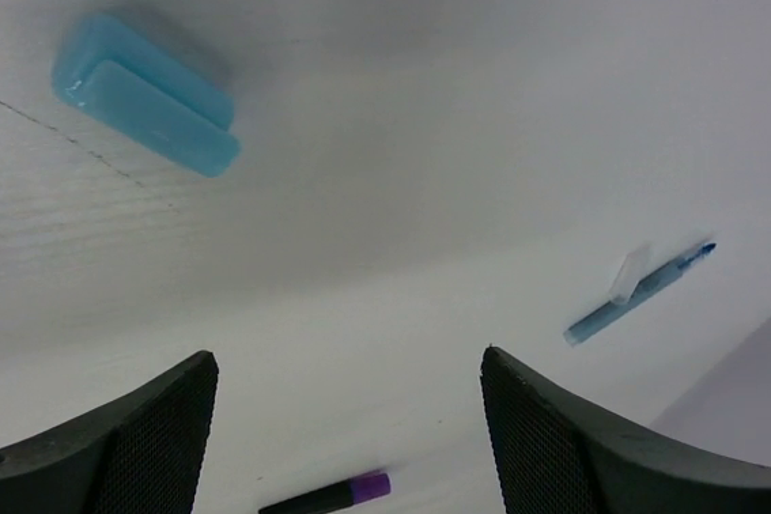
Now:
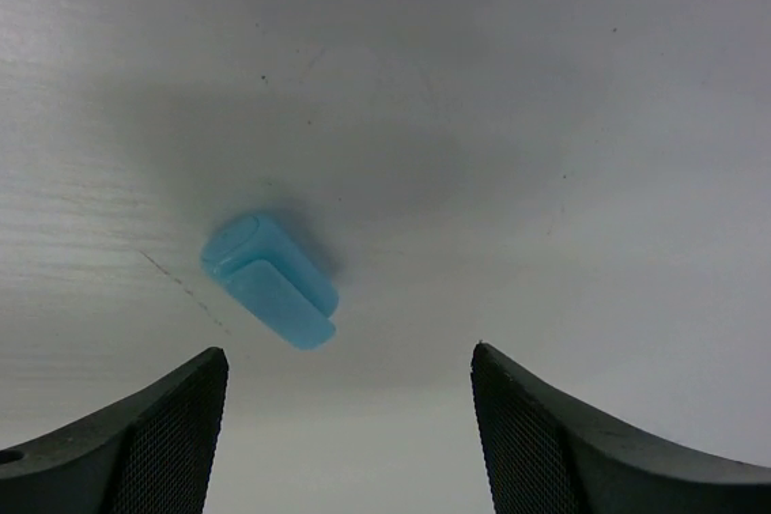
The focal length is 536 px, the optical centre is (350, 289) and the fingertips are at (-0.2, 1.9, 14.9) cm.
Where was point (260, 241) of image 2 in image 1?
[98, 41]
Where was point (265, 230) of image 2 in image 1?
[101, 27]
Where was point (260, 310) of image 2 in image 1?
[135, 130]
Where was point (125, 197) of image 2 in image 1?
out of view
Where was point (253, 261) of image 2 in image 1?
[97, 66]
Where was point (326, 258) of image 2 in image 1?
[211, 63]
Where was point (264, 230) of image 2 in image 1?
[99, 27]
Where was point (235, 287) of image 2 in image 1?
[93, 106]
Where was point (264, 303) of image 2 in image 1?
[136, 120]
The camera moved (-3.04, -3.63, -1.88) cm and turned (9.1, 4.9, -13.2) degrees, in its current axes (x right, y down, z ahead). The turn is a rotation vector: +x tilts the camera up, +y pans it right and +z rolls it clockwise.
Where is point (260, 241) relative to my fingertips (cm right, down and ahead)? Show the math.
In image 1: (98, 41)
Lens distortion: small
Without the rotation = (98, 41) rotated by (-9.1, -4.9, 13.2) degrees = (112, 77)
Parallax in y = 77 - 241 = -164 px
Pixels from centre = 77 - 289 = -212 px
Depth = (focal length * move down - pixels from centre * move ahead) / parallax = (536 * (-3.63) - (-212) * (-1.88)) / (-164) = (-1945.68 - 398.56) / (-164) = -2344.24 / (-164) = 14.3 cm
Right of the camera = (x - centre x) * depth / focal length = (260 - 350) * 14.3 / 536 = -2.4 cm
Down from the camera = (y - centre y) * depth / focal length = (241 - 289) * 14.3 / 536 = -1.3 cm
From the fingertips = (right, down, depth) - fingertips = (-2.4, -1.3, 14.3) - (-0.2, 1.9, 14.9) = (-2.2, -3.2, -0.6) cm
Between the fingers? no
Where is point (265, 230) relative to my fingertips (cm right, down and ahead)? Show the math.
In image 1: (101, 27)
Lens distortion: small
Without the rotation = (101, 27) rotated by (-9.1, -4.9, 13.2) degrees = (119, 65)
Parallax in y = 65 - 230 = -165 px
Pixels from centre = 65 - 289 = -224 px
Depth = (focal length * move down - pixels from centre * move ahead) / parallax = (536 * (-3.63) - (-224) * (-1.88)) / (-165) = (-1945.68 - 421.12) / (-165) = -2366.8 / (-165) = 14.3 cm
Right of the camera = (x - centre x) * depth / focal length = (265 - 350) * 14.3 / 536 = -2.3 cm
Down from the camera = (y - centre y) * depth / focal length = (230 - 289) * 14.3 / 536 = -1.6 cm
From the fingertips = (right, down, depth) - fingertips = (-2.3, -1.6, 14.3) - (-0.2, 1.9, 14.9) = (-2.1, -3.5, -0.6) cm
Between the fingers? no
